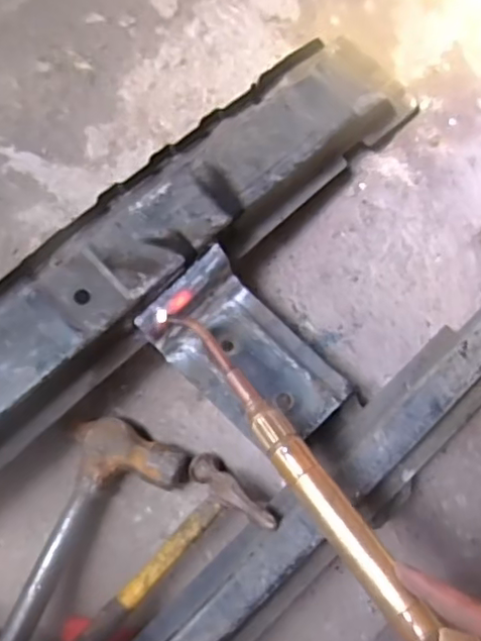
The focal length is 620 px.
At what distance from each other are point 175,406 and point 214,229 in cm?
17.5

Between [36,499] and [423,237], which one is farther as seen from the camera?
[423,237]

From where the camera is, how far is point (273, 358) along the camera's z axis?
0.535m

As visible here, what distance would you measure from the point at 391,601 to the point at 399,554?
0.221 m

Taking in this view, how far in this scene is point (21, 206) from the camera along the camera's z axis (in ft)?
2.106

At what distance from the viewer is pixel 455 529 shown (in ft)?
1.921

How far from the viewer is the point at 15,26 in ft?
2.254

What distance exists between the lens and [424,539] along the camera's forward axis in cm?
58.1

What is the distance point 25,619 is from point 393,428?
35.3cm

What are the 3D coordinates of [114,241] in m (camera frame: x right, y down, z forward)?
(-0.108, -0.066, 0.529)

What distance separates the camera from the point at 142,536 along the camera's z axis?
55.8 cm

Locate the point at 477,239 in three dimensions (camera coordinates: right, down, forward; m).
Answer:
(0.243, -0.081, 0.655)

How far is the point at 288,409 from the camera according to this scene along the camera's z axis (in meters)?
0.531

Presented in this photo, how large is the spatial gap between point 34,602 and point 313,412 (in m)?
0.289

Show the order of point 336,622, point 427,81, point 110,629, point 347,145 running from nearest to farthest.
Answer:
point 110,629
point 336,622
point 347,145
point 427,81

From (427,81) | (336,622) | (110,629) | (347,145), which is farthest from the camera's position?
(427,81)

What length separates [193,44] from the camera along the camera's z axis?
27.55 inches

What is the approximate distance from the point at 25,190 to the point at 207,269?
243mm

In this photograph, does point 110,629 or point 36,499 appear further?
point 36,499

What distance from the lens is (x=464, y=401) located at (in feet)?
1.754

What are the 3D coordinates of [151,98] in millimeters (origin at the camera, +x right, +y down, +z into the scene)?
(-96, -235, 681)
